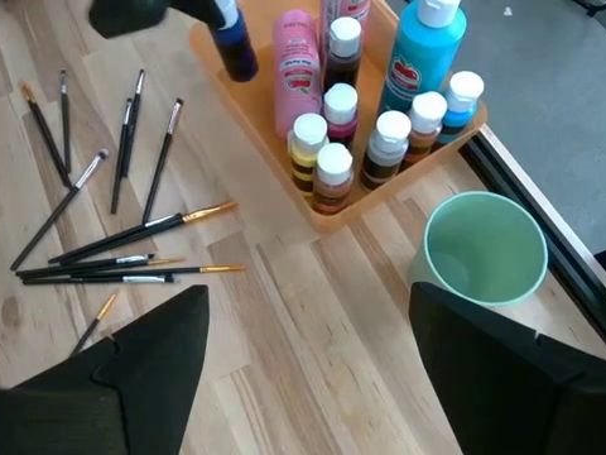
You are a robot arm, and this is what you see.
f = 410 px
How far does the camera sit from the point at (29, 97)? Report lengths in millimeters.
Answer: 460 mm
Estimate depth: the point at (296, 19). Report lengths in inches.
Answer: 16.9 in
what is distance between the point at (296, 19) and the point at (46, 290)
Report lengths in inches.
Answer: 14.8 in
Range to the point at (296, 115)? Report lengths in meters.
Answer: 0.394 m
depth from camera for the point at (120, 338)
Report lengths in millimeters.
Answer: 71 mm
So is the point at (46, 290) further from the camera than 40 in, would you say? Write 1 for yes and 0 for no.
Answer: 0
